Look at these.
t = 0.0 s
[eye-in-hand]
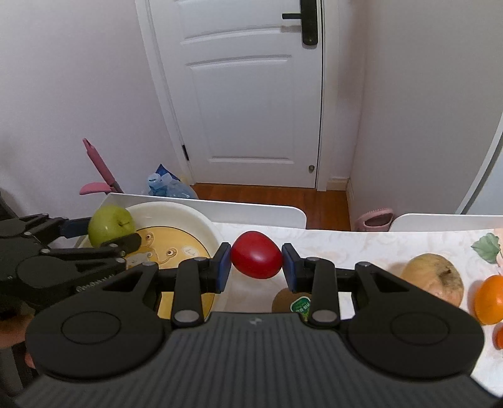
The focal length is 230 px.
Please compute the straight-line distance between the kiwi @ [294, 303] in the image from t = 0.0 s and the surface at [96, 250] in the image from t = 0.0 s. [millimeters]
approx 163 mm
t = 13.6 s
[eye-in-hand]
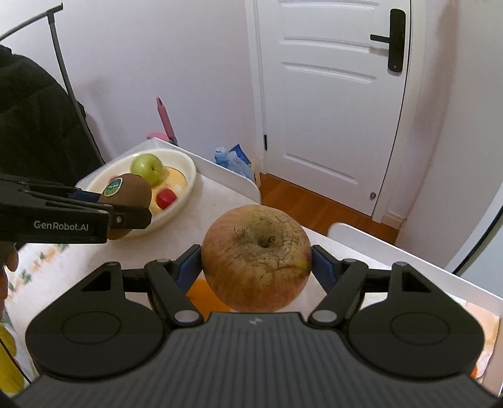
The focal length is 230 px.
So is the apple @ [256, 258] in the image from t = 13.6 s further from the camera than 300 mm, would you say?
No.
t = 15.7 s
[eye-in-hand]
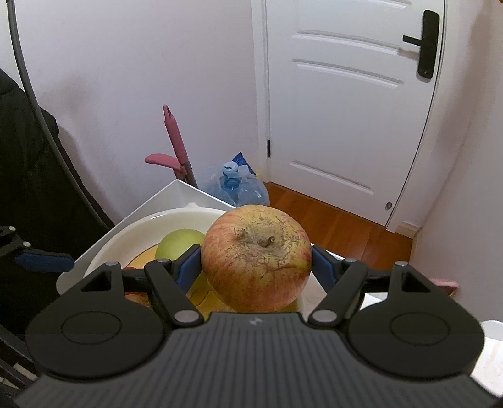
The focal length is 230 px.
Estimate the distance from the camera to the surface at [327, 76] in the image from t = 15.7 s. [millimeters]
Close to 886 mm.
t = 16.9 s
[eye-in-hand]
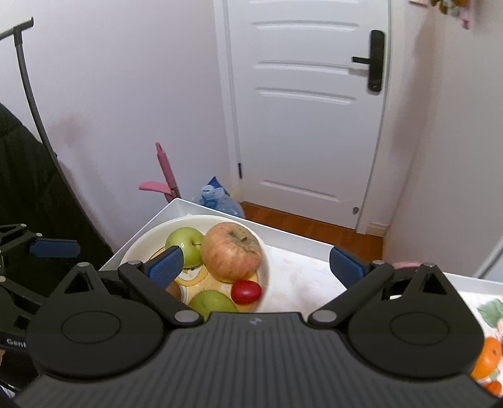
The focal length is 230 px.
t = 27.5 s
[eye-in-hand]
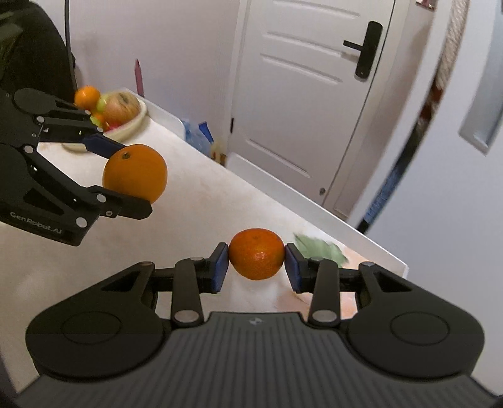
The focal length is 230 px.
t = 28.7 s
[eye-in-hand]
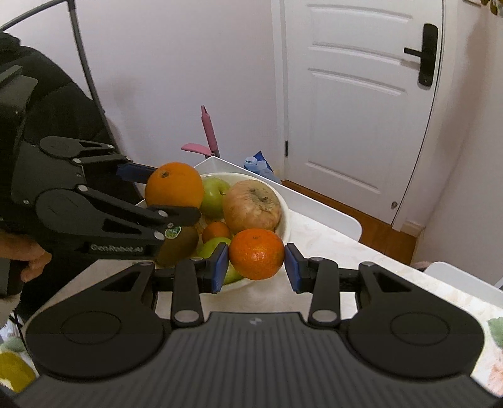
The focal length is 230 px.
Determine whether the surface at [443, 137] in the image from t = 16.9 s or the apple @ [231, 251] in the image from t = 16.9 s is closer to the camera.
The apple @ [231, 251] in the image from t = 16.9 s, by the look of it.
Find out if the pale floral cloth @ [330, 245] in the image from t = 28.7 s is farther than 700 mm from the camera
No.
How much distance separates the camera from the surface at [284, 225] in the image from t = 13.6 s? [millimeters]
I'd say 124 mm.
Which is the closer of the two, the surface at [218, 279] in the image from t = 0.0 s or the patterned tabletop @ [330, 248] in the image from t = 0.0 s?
The surface at [218, 279] in the image from t = 0.0 s is closest.
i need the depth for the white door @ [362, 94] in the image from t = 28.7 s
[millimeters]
941 mm from the camera.
